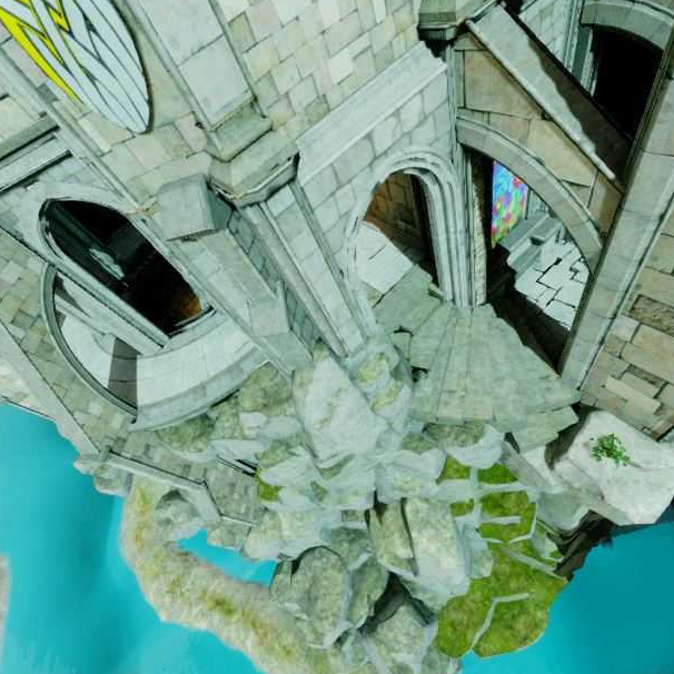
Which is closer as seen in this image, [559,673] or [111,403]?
[111,403]

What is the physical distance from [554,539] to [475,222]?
549 inches

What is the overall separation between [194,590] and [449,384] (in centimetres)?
2287

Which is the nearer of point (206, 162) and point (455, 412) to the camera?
point (206, 162)

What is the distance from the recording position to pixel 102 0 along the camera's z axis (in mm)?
3453

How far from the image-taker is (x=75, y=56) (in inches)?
152

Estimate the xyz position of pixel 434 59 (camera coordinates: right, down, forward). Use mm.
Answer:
(1604, -4570, 5989)

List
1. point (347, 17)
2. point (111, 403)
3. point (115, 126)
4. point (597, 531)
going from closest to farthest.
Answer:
point (115, 126) → point (347, 17) → point (111, 403) → point (597, 531)

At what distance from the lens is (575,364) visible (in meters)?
8.86

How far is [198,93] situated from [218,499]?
606 inches

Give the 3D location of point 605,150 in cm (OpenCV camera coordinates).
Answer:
(398, -275, 539)

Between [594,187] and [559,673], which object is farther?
[559,673]

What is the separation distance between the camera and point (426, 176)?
741 cm

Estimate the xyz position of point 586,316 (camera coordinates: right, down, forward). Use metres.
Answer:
(5.19, -0.42, 7.50)

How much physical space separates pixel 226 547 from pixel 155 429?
15.0 m

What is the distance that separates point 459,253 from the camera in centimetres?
924

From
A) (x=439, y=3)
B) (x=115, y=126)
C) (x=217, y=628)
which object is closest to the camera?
(x=115, y=126)

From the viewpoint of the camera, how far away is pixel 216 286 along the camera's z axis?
22.2 feet

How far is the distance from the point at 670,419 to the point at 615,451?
1.33 m

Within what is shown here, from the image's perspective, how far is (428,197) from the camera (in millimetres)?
8006

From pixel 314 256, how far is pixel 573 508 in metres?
13.8

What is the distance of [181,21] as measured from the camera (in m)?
3.59

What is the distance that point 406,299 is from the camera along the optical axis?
1060cm
